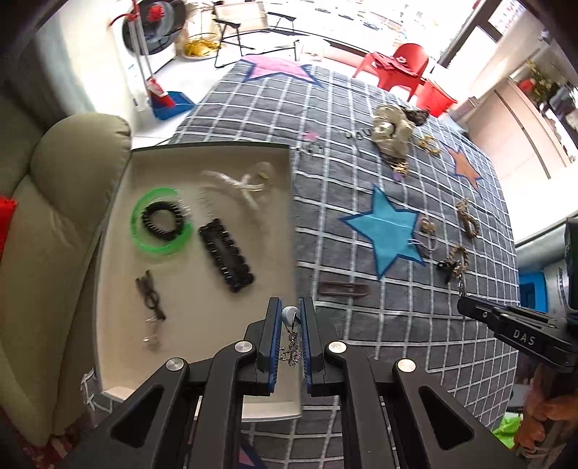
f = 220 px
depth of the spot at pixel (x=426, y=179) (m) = 0.33
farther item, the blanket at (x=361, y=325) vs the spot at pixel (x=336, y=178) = spot at pixel (x=336, y=178)
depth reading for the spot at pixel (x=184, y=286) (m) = 0.21
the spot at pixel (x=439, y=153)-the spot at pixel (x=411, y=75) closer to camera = spot at pixel (x=439, y=153)
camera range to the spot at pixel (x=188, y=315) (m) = 0.20
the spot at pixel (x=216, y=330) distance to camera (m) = 0.20
